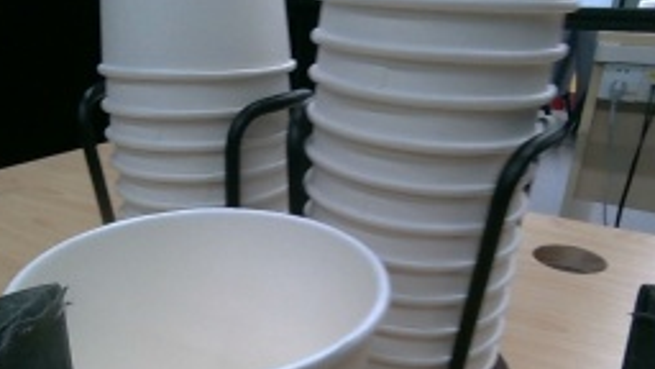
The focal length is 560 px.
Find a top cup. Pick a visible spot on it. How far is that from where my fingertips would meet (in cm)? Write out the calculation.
Where the fingertips would meet: pixel (341, 303), depth ≈ 11.2 cm
Top cup: pixel (193, 16), depth ≈ 20.8 cm
Forward = object depth - fingertip depth = 20.8 - 11.2 = 9.6 cm
Right of the fingertips ≈ -4.8 cm
Down from the fingertips ≈ -10.2 cm
Distance = √(forward² + right² + down²) = √(9.6² + (-4.8)² + (-10.2)²) = 14.8 cm
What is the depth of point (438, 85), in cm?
16.4
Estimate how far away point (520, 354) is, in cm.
29.1
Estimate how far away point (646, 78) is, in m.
1.305
